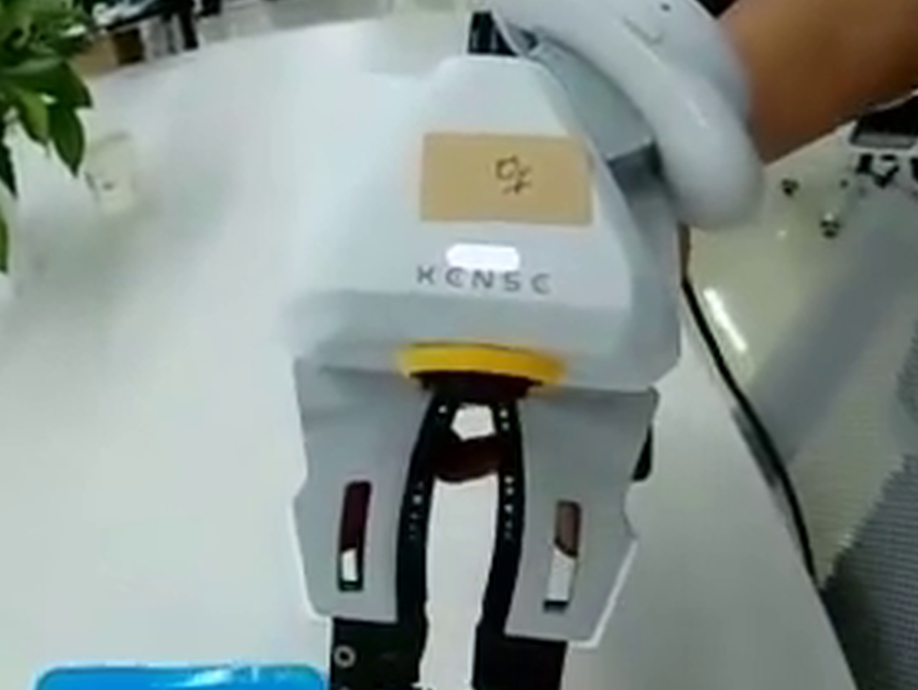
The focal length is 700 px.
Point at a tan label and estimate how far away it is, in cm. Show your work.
Position in the image: (480, 176)
Endpoints: (424, 178), (589, 178)
Apparent span = 589 − 424 = 165 px
Real span ≈ 2.5 cm
Depth = focal length × real span / apparent span = 700 × 2.5 / 165 = 10.6 cm
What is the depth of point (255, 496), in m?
0.374
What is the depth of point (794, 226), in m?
2.049
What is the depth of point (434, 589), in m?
0.319
